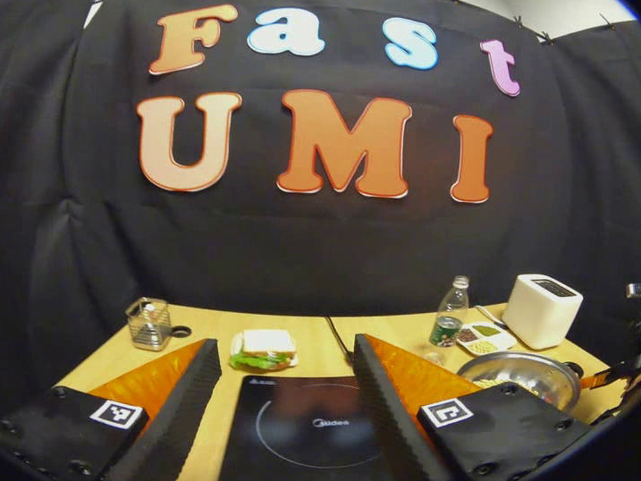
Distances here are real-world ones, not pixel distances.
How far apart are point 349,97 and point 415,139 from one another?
21.5 centimetres

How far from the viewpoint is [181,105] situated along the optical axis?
599 millimetres

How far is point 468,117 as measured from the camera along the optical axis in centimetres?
68.4

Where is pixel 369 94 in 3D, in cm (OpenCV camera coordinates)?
(14.1, -42.3, 64.7)

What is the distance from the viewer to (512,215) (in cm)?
77.4

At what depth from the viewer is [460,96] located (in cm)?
66.9

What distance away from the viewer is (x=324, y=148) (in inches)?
26.43

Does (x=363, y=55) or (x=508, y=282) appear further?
(x=508, y=282)

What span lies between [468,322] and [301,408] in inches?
22.99

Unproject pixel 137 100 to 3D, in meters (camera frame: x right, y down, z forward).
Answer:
(-0.499, -0.435, 0.581)

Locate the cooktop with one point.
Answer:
(305,451)

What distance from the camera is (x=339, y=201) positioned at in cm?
71.5

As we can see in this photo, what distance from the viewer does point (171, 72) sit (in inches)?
22.40

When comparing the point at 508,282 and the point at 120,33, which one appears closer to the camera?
the point at 120,33

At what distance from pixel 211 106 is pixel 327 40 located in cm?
38.3

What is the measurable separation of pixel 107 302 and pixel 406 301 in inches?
37.10

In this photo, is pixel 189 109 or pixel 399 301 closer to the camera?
pixel 189 109

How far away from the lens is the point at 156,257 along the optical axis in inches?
28.03
